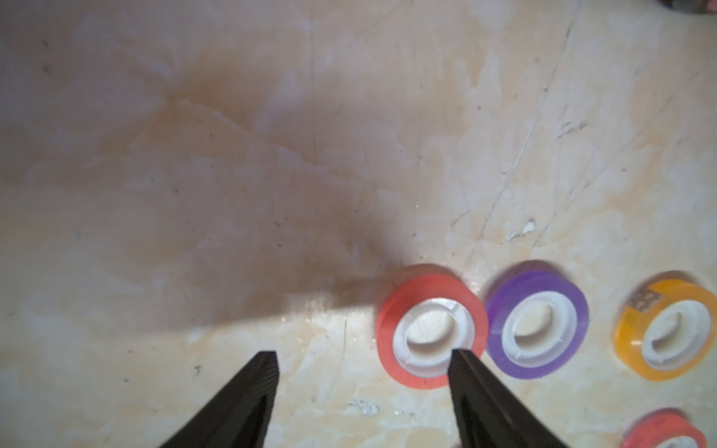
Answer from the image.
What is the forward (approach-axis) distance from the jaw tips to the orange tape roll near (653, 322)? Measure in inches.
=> 1.3in or so.
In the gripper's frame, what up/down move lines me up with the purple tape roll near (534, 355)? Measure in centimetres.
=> Move 3.0cm down.
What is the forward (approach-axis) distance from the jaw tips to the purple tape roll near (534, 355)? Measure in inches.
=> 1.0in or so.
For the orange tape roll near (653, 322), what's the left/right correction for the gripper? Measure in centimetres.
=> About 15.4cm right.
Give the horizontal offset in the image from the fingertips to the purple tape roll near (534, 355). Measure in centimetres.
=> Looks like 9.0cm right.
